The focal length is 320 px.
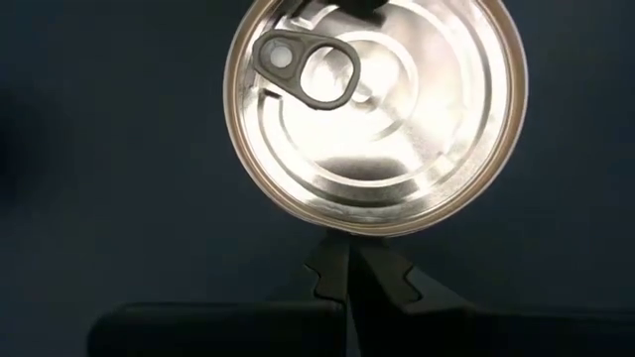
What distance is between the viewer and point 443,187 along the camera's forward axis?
96mm

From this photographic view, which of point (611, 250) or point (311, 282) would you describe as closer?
point (311, 282)

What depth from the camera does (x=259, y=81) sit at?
0.10 metres

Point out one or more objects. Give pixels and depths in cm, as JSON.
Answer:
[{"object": "pull-tab lid", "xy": [377, 109], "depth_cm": 10.3}]

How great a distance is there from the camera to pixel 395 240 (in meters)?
0.16

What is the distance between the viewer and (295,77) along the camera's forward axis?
0.10 meters

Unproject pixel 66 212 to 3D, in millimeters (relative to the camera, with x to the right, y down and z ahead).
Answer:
(-145, 19, 183)

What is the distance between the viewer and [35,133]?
0.614ft

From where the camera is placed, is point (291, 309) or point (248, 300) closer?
point (291, 309)

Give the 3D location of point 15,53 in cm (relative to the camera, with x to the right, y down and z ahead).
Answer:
(-18.1, -7.6, 19.1)

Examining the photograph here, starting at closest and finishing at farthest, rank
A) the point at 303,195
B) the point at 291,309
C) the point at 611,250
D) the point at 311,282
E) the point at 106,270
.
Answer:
1. the point at 291,309
2. the point at 311,282
3. the point at 303,195
4. the point at 611,250
5. the point at 106,270

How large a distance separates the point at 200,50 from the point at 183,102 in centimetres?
3.1

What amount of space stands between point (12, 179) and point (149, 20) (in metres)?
0.12

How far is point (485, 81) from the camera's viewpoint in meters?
0.10

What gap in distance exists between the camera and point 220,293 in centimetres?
17.2

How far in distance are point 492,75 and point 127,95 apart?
184 mm

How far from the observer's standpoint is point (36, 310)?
182mm

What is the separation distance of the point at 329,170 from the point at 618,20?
0.563ft
